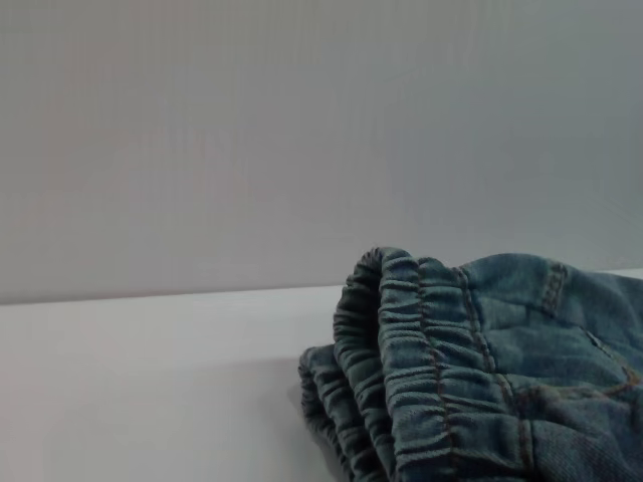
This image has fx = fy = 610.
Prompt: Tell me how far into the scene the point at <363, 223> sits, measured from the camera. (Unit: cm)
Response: 39.7 cm from the camera.

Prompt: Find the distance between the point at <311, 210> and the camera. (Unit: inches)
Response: Estimated at 15.0 in.

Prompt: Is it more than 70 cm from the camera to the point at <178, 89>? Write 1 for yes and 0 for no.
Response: 0

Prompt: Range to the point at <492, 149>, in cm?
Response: About 39.5 cm from the camera.

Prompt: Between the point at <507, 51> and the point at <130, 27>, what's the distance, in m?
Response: I'd say 0.211 m.

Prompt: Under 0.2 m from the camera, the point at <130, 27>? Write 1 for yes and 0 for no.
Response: 0

